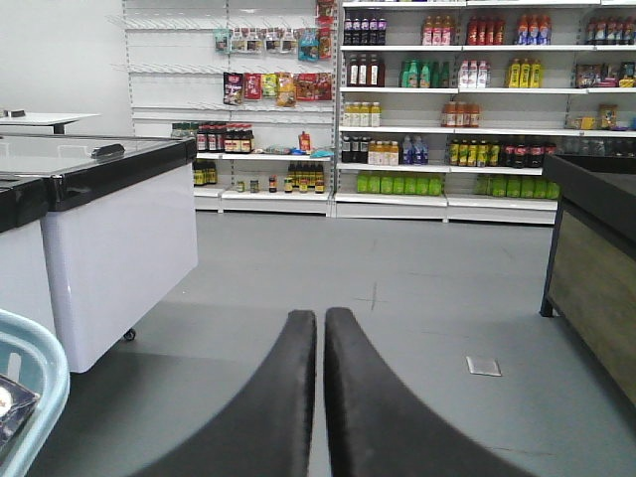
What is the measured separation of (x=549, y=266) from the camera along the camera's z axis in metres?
2.216

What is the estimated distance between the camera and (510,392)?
5.647 ft

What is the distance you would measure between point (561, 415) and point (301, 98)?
306.1 centimetres

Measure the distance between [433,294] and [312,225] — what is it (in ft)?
4.529

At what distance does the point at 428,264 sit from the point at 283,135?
1829mm

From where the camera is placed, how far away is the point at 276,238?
11.090 feet

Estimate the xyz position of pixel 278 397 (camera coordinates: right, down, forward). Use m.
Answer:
(-0.006, 0.028, 0.079)

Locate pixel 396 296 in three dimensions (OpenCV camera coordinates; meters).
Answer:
(0.409, 0.373, 2.473)

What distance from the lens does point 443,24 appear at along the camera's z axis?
361.0 centimetres

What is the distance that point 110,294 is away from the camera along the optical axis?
1.342 m

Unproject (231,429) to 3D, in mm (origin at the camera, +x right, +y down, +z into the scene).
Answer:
(-12, 29, 70)

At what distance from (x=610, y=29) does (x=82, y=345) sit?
3809 millimetres

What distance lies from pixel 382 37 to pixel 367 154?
0.864 m

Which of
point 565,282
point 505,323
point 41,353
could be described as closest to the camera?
point 41,353

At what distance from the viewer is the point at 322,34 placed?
12.741ft

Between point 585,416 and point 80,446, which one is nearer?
point 80,446

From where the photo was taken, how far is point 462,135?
12.759ft

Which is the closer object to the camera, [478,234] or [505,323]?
[505,323]

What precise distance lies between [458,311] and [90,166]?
68.39 inches

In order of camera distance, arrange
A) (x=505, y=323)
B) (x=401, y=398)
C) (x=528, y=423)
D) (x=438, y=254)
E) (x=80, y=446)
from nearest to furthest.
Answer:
(x=401, y=398) → (x=80, y=446) → (x=528, y=423) → (x=505, y=323) → (x=438, y=254)

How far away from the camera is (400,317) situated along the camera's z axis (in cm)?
224.6

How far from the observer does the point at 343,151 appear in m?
3.884

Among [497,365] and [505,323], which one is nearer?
[497,365]
